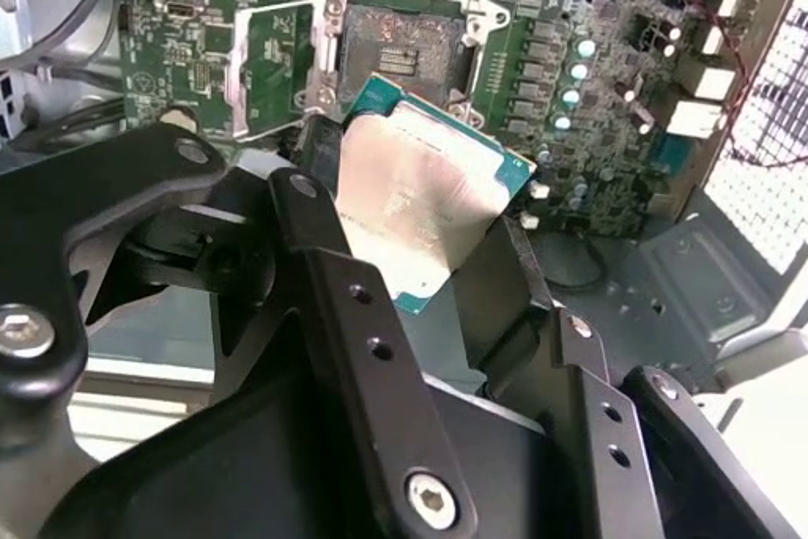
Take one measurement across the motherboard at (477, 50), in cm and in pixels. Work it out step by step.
Actual size ~ 29.4 cm
Edges: (122, 50), (698, 50)
Apparent size = 698 - 122 = 576 px
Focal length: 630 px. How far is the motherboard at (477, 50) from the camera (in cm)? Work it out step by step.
Distance from the camera = focal length * actual size / apparent size = 630 * 29.4 / 576 = 32.2 cm
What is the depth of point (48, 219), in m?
0.08
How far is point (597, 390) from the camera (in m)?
0.10
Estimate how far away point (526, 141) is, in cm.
34.6
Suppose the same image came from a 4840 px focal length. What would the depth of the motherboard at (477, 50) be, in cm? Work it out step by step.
Distance from the camera = focal length * actual size / apparent size = 4840 * 29.4 / 576 = 247.0 cm
